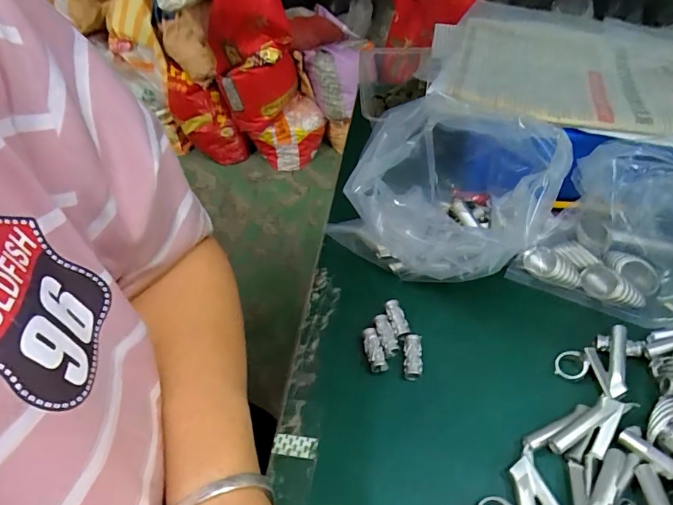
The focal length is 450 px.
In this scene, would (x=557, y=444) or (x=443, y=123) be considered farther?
(x=443, y=123)

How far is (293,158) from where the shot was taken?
1898 millimetres

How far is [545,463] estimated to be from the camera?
0.893 feet

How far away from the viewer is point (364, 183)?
1.114 feet

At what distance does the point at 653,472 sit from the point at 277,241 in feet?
4.472

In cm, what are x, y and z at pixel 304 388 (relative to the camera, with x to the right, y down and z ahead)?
(-2.2, 9.6, 32.3)

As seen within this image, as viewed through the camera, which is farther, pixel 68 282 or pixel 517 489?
pixel 517 489

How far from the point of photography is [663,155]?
1.006 feet

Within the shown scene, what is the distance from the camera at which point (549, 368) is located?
0.313m

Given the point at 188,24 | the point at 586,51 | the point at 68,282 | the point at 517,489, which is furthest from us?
the point at 188,24

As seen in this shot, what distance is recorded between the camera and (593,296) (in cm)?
34.4

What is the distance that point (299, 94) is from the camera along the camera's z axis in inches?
76.80

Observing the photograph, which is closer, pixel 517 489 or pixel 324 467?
pixel 517 489

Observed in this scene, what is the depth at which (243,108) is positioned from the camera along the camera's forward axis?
190.9cm

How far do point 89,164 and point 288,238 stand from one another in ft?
4.322

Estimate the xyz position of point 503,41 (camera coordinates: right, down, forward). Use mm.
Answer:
(181, -227, 473)

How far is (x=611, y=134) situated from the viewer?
1.143 ft

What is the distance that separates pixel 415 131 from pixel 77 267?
0.861 ft

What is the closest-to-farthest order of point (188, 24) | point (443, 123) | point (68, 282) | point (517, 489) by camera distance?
point (68, 282) → point (517, 489) → point (443, 123) → point (188, 24)

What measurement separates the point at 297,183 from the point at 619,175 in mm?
1550

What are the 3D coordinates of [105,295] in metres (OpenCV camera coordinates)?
(-0.097, 0.018, 0.202)

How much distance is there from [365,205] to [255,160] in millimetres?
1684

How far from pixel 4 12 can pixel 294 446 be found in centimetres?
26.2
